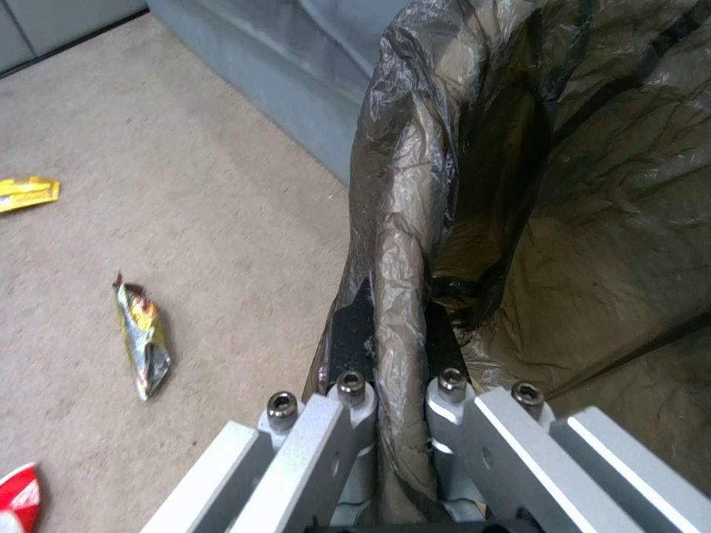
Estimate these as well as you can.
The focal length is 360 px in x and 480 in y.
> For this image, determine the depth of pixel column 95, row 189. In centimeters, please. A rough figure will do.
80cm
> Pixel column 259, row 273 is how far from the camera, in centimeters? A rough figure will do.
66cm
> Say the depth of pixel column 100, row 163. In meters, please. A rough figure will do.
0.84m
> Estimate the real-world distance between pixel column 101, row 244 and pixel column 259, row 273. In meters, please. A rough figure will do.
0.35m
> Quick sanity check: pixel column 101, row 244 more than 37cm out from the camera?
yes
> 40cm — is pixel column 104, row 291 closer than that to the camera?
no
